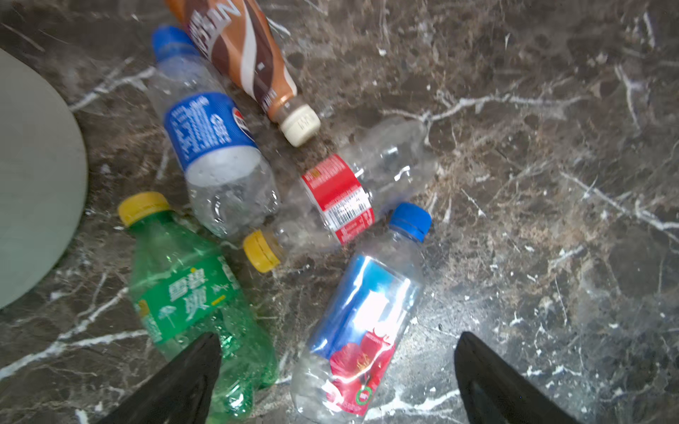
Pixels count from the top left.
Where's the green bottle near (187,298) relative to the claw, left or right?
left

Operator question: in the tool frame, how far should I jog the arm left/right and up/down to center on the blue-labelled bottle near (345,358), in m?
0.007 meters to the right / 0.068 meters down

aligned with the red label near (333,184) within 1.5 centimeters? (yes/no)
no

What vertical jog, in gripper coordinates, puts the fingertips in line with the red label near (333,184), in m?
0.031 meters up

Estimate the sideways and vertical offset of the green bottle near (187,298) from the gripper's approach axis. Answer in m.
0.094 meters to the left / 0.026 meters down

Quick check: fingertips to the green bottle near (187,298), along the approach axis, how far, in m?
0.052 meters

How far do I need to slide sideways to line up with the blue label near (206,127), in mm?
86 millimeters to the left

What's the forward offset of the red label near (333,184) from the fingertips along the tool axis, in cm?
9.2 centimeters

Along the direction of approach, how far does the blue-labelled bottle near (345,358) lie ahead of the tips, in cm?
4.1 centimeters

